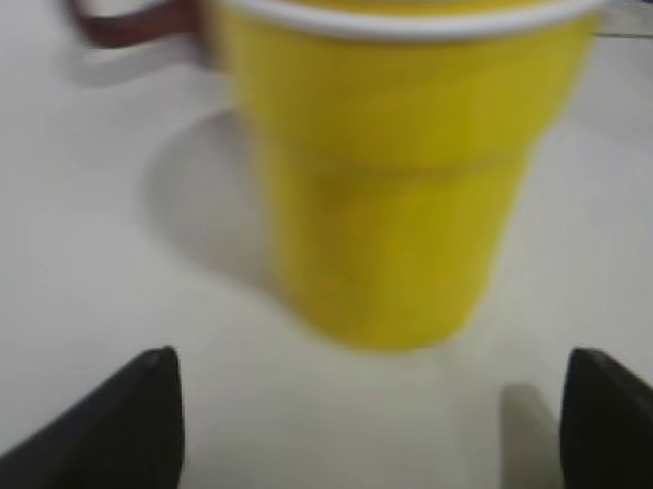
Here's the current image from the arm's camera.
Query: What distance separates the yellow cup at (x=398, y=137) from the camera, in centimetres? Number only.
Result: 9.3
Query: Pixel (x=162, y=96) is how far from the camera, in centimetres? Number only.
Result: 20.4
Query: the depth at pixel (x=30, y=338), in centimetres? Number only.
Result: 14.0
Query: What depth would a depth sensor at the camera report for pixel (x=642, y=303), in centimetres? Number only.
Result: 14.1
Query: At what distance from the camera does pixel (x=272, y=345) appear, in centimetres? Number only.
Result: 13.7
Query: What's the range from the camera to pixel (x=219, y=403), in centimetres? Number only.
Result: 12.8
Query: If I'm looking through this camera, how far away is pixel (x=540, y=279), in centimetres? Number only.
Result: 14.7
